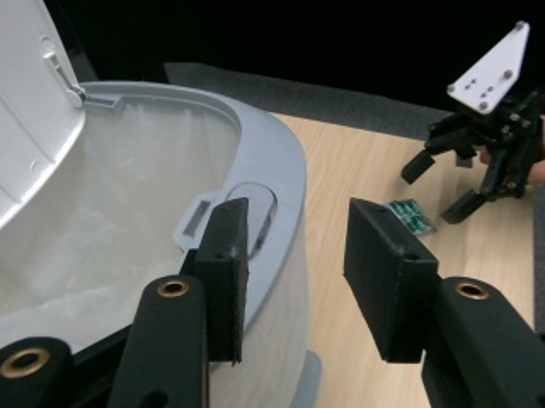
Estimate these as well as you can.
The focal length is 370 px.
What's the extra depth of the white liner seen at (75, 247) beyond the spot at pixel (263, 267) (mm)? Roughly is fine. Leave out the unit.
Answer: 117
Along the viewing direction, how far away is the spot at pixel (338, 223) (mm)? Roughly is fine. Leave out the unit.
Answer: 461
How far is the spot at pixel (154, 322) from me, looking through this camera (mm)? Roughly is fine. Leave out the unit.
Answer: 60
Does the camera see the spot at pixel (317, 322) at a greater distance than the spot at pixel (135, 388)? (yes/no)
Answer: yes
Need depth of the spot at pixel (431, 272) from the camera. (Unit: mm) Roughly is fine. Leave out the unit.
Answer: 73
What depth does the camera see the spot at pixel (327, 201) at (mm)? Roughly is fine. Leave out the unit.
Answer: 486
Estimate the real-world distance between the spot at pixel (135, 388) and the spot at pixel (263, 267). (Unit: mm) Roughly is fine. Leave out the unit.
Answer: 93
